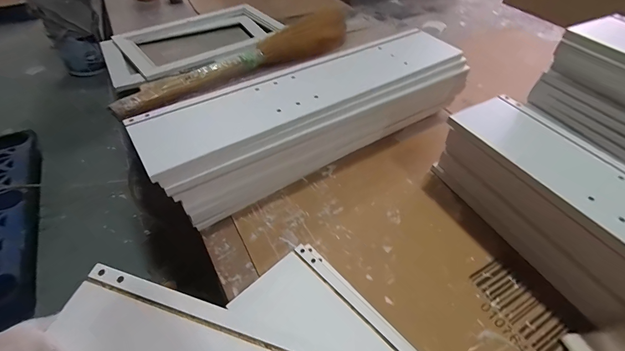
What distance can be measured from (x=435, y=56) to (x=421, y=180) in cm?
22.4

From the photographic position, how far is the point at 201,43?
0.934 m

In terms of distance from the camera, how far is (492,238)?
1.556 feet

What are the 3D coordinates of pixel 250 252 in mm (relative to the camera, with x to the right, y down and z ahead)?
(-87, 108, 443)

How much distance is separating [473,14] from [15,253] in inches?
66.78

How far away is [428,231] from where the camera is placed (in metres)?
0.470

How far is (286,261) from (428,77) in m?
0.379

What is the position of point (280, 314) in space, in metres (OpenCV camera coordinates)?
(-0.037, 0.159, 0.361)

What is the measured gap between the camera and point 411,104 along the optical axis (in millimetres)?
549

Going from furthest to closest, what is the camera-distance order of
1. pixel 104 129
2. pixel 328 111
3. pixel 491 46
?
pixel 104 129, pixel 491 46, pixel 328 111

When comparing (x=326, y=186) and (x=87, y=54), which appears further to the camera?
(x=87, y=54)

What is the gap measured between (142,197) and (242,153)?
124.4 centimetres

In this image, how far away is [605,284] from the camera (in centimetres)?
39.6

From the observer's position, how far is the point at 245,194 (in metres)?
0.468

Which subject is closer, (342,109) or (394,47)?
(342,109)

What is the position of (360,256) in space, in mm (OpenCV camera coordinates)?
(67, 113, 443)

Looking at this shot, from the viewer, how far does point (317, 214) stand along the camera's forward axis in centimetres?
48.5

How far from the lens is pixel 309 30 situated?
78.9 centimetres

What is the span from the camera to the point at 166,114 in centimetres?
43.1

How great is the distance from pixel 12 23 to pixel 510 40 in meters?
2.649

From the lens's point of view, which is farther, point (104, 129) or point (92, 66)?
point (92, 66)

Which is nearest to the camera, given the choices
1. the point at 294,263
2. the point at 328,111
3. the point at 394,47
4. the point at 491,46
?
the point at 294,263

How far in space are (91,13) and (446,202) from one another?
2.152 meters
